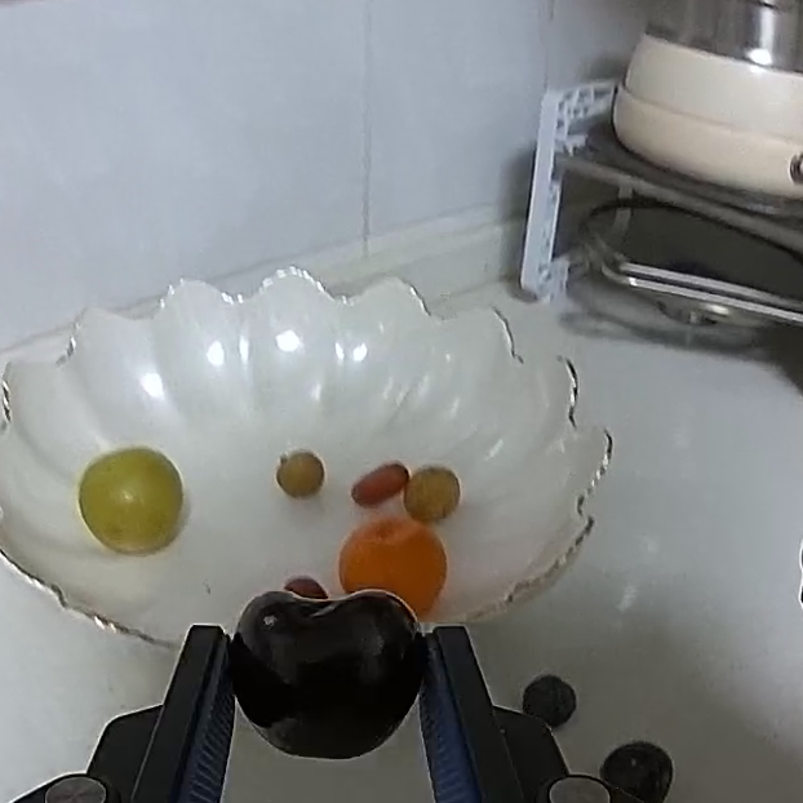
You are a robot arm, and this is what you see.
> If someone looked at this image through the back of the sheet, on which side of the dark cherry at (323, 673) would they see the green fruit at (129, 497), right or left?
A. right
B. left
A
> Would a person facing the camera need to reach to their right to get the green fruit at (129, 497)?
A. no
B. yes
B
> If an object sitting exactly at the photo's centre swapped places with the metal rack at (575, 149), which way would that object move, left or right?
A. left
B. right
B
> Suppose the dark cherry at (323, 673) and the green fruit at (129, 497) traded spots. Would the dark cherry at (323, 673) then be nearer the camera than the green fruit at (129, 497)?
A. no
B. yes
A
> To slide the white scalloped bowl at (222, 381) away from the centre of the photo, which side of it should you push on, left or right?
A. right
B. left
A
